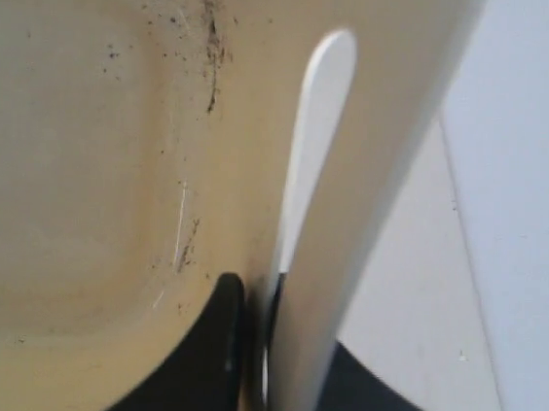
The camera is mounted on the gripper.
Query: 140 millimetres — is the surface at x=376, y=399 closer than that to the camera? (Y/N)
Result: Y.
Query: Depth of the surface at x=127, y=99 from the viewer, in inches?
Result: That's 7.8 inches.
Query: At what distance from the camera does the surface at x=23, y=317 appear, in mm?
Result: Approximately 187 millimetres.
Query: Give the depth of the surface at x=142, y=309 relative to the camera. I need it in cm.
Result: The depth is 20.4 centimetres.
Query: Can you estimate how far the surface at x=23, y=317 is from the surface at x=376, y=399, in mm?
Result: 163 millimetres or so.
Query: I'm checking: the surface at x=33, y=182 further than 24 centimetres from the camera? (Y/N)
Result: N.
